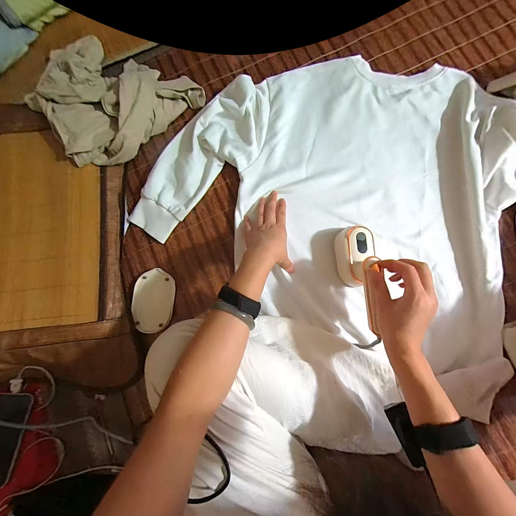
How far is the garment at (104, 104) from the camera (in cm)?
50.9
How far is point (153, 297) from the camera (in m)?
0.487
